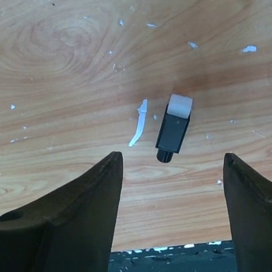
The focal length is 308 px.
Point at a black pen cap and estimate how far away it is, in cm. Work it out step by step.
Pixel: (174, 129)
Opposite edges: (161, 125), (186, 132)
Size in pixels = sqrt((186 - 161)^2 + (132 - 125)^2) = 26 px
Real size ≈ 1.3 cm
Depth = focal length * real size / size in pixels = 308 * 1.3 / 26 = 15.4 cm
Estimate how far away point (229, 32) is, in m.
0.139
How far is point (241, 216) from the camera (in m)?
0.113
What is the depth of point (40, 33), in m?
0.148
